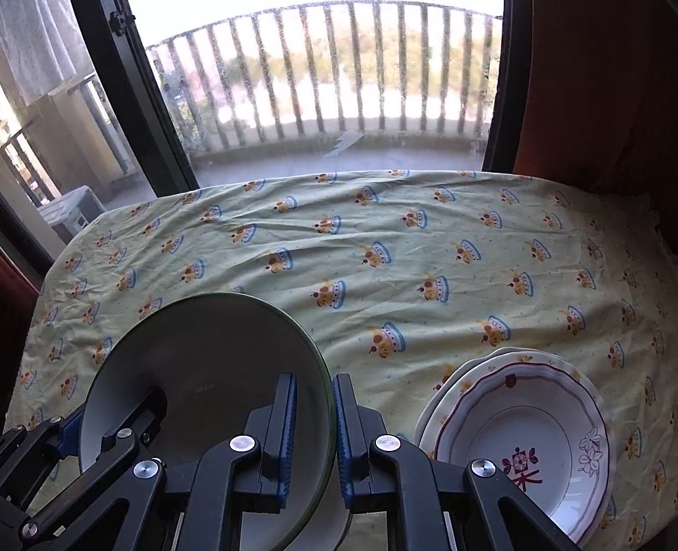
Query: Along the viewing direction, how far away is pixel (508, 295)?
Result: Approx. 32.5 centimeters
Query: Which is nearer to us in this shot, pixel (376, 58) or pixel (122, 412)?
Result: Pixel (122, 412)
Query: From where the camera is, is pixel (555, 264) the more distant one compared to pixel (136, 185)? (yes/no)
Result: No
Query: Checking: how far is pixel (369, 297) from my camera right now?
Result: Approx. 33.4 centimeters
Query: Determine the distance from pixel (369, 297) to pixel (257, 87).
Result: Approx. 51.1 centimeters
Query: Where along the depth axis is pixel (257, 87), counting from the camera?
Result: Approx. 55.1 centimeters
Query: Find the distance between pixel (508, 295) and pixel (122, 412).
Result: Approx. 37.2 centimeters
